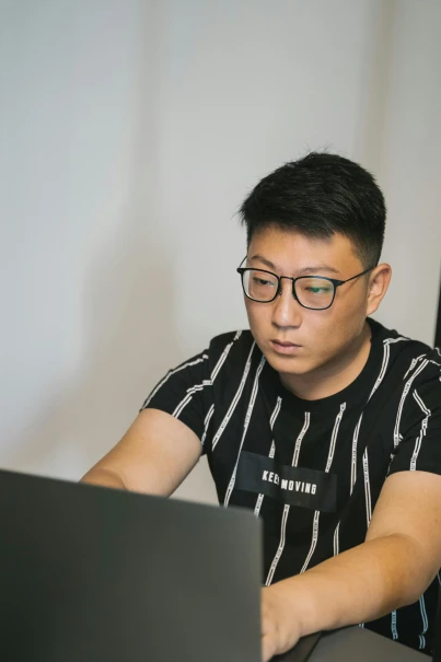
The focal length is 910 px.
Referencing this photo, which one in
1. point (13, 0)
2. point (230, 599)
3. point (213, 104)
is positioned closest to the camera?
point (230, 599)

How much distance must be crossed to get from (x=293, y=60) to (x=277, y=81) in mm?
73

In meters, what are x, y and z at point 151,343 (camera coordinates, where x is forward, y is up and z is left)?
(2.12, -0.03, 0.16)

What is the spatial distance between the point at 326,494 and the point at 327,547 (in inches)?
3.5

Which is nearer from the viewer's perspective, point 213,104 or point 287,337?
point 287,337

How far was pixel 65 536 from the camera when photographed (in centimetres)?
77

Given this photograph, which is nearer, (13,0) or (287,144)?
(13,0)

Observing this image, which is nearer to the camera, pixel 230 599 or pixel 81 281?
pixel 230 599

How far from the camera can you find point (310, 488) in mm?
1501

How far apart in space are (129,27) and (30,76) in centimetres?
26

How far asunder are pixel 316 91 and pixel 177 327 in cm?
69

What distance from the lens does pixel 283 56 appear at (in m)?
2.20

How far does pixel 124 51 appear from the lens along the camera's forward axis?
1.95 meters

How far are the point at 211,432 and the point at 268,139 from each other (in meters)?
0.86

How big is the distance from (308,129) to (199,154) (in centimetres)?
32

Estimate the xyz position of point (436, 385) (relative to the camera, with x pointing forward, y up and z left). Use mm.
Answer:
(1476, -89, -352)

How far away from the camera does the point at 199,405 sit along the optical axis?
164cm

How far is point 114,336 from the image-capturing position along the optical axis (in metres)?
2.05

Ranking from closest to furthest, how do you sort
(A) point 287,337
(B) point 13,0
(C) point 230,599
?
(C) point 230,599, (A) point 287,337, (B) point 13,0

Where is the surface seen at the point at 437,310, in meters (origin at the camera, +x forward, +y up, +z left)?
(2.37, 0.05, -0.57)

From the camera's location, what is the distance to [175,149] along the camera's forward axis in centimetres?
206

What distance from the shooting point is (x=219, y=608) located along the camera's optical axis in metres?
0.74

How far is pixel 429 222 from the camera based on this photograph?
8.21 feet
